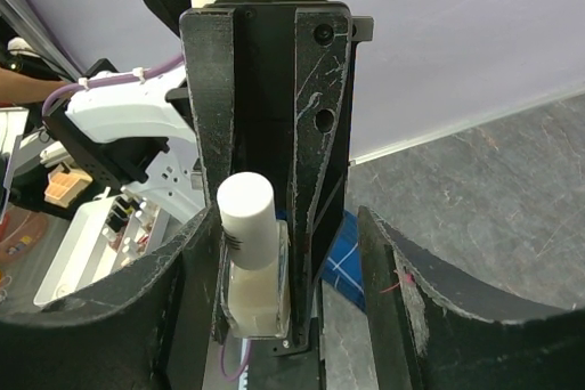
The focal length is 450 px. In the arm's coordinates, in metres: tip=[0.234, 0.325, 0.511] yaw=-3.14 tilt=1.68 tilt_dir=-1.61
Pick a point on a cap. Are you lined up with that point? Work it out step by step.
Cap: at (246, 212)
Going straight down, the gripper lands at: (310, 248)
Error right in the picture ≈ -0.001 m
Error up in the picture ≈ -0.018 m (as if seen from straight overhead; perspective puts the point's pixel above the landing spot)
Picture right, in the arm's axes = (cos(yaw), sin(yaw)) = (cos(-3.14), sin(-3.14)) = (-1.000, -0.002)
Picture up, in the arm's axes = (-sin(yaw), cos(yaw)) = (0.002, -1.000)
Move = error right × picture right + error up × picture up = -0.001 × (-1.000, -0.002) + (-0.018) × (0.002, -1.000) = (0.001, 0.018) m
New position = tip + move = (0.234, 0.325) + (0.001, 0.018) = (0.235, 0.343) m
Distance to move = √(0.001² + 0.018²) = 0.018 m
Lined up (within 0.02 m)? 0.018 < 0.02, so yes
